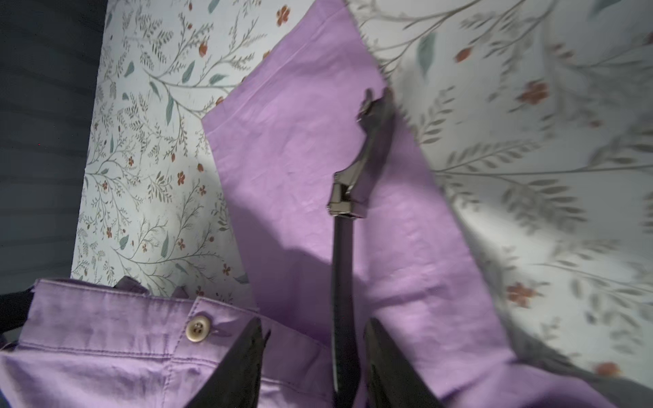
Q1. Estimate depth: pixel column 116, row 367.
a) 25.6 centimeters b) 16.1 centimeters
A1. b

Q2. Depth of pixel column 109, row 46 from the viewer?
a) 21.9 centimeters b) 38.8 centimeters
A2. b

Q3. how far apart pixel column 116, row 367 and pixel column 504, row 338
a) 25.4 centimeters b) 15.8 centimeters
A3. a

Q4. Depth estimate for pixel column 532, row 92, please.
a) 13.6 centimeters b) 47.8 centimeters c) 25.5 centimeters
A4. a

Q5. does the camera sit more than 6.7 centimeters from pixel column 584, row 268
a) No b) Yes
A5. b

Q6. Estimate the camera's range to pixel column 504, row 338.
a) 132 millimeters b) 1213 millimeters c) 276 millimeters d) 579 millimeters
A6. a

